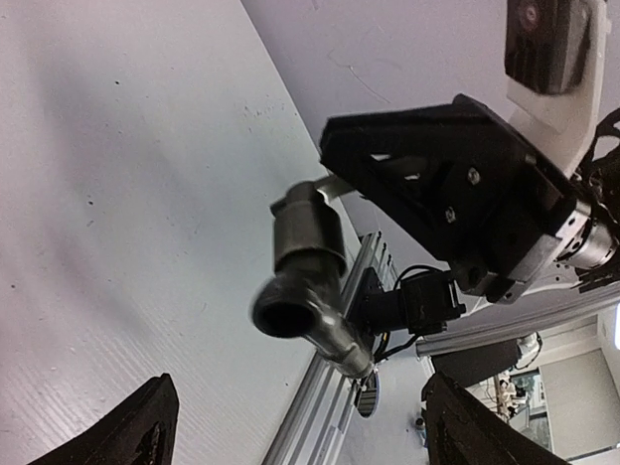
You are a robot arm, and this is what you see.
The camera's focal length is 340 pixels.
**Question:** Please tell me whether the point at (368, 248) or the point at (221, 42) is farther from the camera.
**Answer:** point at (368, 248)

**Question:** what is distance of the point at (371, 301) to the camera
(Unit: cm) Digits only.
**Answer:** 49.5

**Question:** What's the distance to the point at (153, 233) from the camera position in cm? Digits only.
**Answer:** 24.8

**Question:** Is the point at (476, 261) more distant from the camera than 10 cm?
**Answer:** yes

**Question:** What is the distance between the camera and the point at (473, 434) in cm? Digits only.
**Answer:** 6.6

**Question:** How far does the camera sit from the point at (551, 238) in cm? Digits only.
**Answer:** 10.9

